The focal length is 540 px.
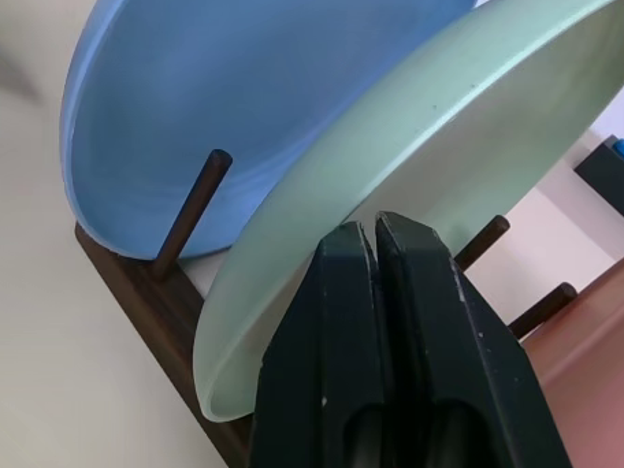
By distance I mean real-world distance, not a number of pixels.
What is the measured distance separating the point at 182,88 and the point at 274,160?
0.073 meters

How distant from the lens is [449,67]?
9.9 cm

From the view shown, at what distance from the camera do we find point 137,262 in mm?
241

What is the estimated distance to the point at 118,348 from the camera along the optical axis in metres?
0.234

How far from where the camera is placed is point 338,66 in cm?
23.7

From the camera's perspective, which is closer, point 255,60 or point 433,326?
point 433,326

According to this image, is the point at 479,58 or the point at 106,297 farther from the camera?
the point at 106,297

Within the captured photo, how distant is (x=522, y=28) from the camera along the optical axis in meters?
0.098

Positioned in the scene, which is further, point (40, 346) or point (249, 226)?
point (40, 346)

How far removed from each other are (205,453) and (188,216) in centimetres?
9.6

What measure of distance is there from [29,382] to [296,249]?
0.531ft

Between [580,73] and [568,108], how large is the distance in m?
0.022

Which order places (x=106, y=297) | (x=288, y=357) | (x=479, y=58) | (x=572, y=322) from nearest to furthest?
(x=288, y=357) → (x=479, y=58) → (x=572, y=322) → (x=106, y=297)

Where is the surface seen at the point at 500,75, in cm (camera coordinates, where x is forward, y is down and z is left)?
(9.5, -2.8, -3.4)

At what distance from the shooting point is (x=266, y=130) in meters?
0.242

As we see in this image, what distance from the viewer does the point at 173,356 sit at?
0.223 meters

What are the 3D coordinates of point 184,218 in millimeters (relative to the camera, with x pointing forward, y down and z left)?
(216, -6, 51)

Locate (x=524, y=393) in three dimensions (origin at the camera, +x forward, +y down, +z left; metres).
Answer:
(0.061, 0.018, -0.024)

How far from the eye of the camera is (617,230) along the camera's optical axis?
489 millimetres

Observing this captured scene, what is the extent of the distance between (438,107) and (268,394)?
58mm

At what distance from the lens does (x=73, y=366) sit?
22.2 centimetres

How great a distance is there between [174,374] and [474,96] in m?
0.180

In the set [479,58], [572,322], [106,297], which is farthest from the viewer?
[106,297]
